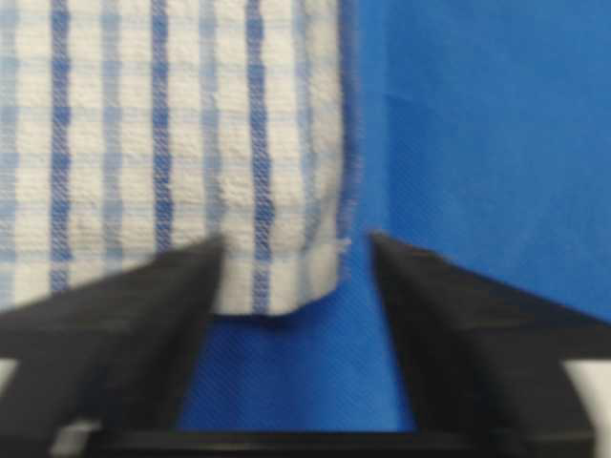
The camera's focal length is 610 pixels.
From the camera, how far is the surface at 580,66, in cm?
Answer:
~19.2 cm
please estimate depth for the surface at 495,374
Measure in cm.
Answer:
~8.8 cm
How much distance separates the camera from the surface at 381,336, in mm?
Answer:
~175 mm
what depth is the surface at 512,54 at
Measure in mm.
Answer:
~188 mm
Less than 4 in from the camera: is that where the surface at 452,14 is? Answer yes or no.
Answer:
no
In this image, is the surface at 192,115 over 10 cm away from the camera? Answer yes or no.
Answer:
yes
